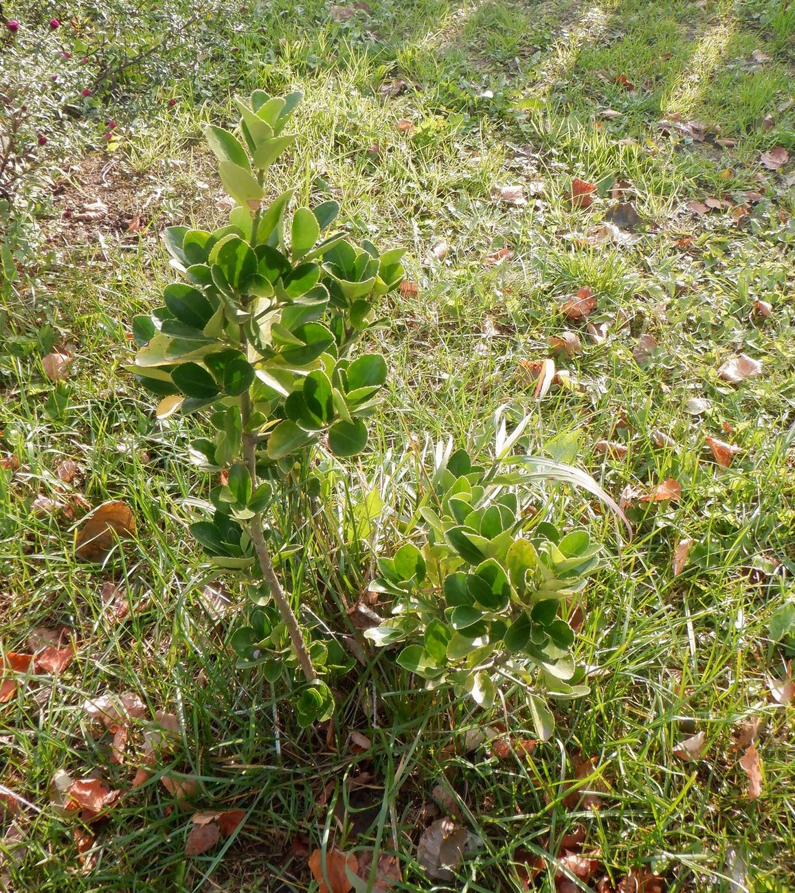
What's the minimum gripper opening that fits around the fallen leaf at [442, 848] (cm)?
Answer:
4.1
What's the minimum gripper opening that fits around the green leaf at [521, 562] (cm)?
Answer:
2.4
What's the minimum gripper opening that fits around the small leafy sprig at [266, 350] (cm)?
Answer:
17.4
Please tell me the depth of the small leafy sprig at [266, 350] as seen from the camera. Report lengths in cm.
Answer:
64.9
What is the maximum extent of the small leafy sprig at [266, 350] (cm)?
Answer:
45.5
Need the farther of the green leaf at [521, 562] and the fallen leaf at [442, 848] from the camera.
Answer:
fallen leaf
